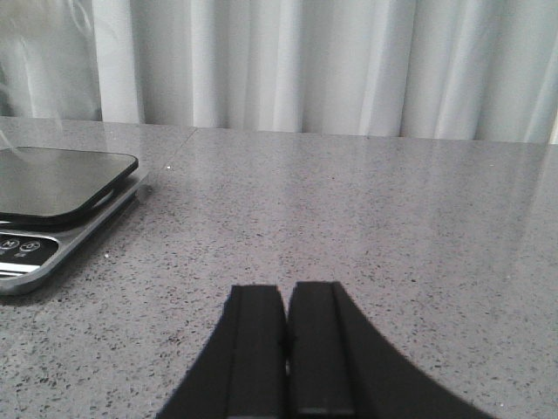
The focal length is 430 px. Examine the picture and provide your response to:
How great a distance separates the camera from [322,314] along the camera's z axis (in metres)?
0.09

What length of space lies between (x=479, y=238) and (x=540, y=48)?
44.4 cm

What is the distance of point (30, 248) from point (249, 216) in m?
0.18

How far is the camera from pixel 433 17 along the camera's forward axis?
64.6cm

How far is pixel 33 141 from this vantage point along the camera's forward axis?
0.58 meters

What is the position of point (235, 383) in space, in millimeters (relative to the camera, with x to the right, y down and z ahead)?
(-7, 31, 72)

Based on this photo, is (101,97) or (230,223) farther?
(101,97)

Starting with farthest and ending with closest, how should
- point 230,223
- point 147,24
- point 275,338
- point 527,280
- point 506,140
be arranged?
1. point 506,140
2. point 147,24
3. point 230,223
4. point 527,280
5. point 275,338

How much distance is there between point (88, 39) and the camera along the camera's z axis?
68.6 cm

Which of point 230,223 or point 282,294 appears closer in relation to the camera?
point 282,294

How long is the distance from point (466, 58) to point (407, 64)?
0.09 meters

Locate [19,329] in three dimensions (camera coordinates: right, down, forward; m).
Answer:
(-0.144, 0.073, 0.243)

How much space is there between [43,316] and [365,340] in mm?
235

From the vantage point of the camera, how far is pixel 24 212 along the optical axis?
300 mm

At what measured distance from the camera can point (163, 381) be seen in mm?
213

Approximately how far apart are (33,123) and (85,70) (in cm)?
11.8

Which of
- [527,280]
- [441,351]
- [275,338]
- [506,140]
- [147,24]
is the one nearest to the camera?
[275,338]

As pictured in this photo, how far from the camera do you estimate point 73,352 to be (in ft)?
0.75

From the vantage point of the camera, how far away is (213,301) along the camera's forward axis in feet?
0.90

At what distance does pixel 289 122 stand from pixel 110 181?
15.35 inches

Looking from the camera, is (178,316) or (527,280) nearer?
(178,316)

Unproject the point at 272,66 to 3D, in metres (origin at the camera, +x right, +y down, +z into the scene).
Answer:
(-0.006, -0.208, 0.675)

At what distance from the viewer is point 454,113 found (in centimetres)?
68.5
